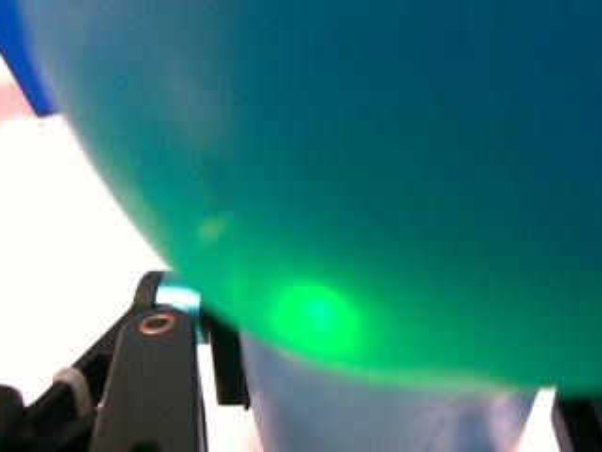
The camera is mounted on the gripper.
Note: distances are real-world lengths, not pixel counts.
dist the spot at pixel (76, 311) to the spot at pixel (79, 403): 15.3 cm
dist the spot at pixel (44, 375) to the spot at pixel (21, 336): 2.8 cm
dist the spot at pixel (234, 390) to the spot at pixel (32, 179): 26.3 cm
front-most of the spot at pixel (21, 336), the spot at pixel (79, 403): the spot at pixel (79, 403)
nearer to lens (the spot at pixel (222, 345) / the spot at pixel (32, 179)): the spot at pixel (222, 345)
closer to camera (the spot at pixel (76, 311) vs the spot at pixel (234, 390)): the spot at pixel (234, 390)
